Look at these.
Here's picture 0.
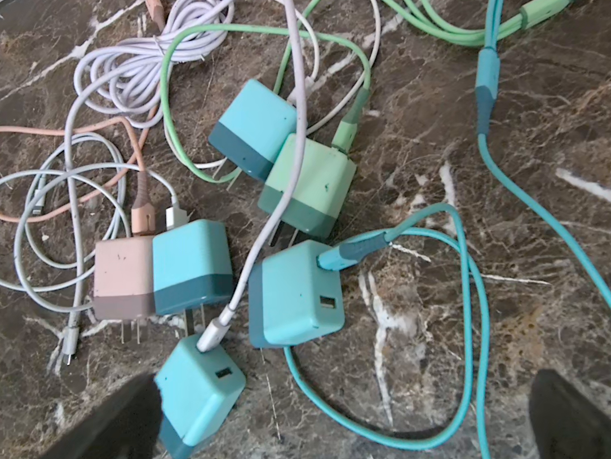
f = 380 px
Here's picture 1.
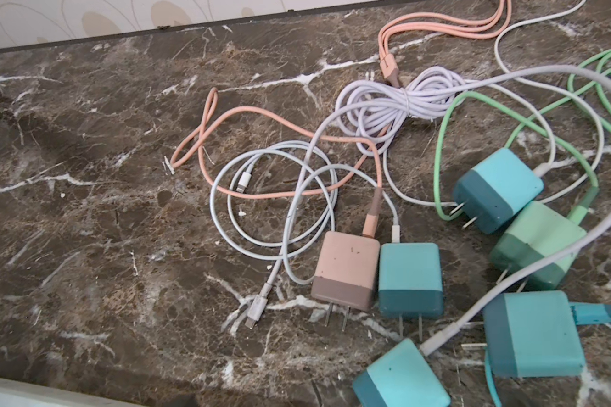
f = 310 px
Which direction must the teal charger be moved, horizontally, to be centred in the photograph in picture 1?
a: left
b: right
a
